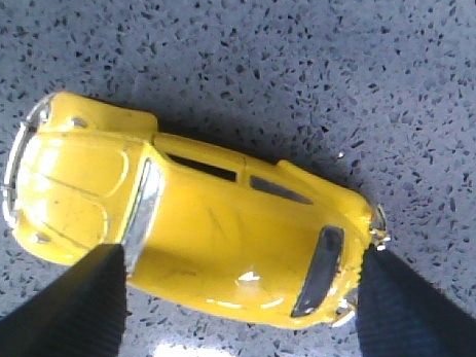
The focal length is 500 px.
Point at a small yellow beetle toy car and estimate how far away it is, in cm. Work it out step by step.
Pixel: (231, 235)
Edges: (165, 298), (215, 146)
Span in pixels = sqrt((215 - 165)^2 + (298 - 146)^2) = 160 px
Physical span: about 4.3 cm
Depth = focal length * physical span / span in pixels = 500 * 4.3 / 160 = 13.4 cm
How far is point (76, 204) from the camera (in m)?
0.134
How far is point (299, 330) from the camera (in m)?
0.179
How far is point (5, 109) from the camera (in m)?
0.163
